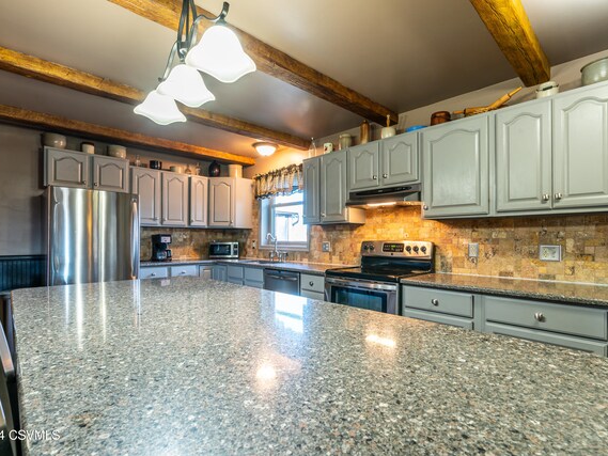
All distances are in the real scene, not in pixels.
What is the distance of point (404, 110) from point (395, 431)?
323 cm

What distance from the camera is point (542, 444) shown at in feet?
1.42

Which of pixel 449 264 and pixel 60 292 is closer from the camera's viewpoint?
pixel 60 292

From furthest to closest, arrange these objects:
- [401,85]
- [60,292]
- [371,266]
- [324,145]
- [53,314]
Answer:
[324,145] > [371,266] > [401,85] > [60,292] > [53,314]

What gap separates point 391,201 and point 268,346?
88.8 inches

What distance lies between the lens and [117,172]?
3.93 meters

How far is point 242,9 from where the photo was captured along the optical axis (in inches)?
72.4

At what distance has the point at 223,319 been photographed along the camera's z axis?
1.11 m

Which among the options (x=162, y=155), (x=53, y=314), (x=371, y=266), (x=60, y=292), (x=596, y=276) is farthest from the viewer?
(x=162, y=155)

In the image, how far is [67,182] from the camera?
3.59 meters

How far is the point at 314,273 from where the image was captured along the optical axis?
10.4 feet

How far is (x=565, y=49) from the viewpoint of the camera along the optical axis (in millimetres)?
2143

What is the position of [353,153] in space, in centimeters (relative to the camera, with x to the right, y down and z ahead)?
(49, -74, 323)

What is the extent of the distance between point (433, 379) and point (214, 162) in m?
4.85

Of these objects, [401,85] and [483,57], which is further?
[401,85]

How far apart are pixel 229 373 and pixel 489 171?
231 centimetres

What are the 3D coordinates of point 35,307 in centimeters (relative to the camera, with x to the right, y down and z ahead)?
(-106, 31, 132)

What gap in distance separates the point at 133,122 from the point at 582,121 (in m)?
3.97

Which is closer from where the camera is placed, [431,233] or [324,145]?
[431,233]

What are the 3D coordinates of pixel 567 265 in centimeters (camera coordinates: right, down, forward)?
(179, 25, 220)

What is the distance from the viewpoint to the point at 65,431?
1.54 ft

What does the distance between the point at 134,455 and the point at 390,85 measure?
286 cm

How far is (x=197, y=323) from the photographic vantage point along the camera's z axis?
1068 mm
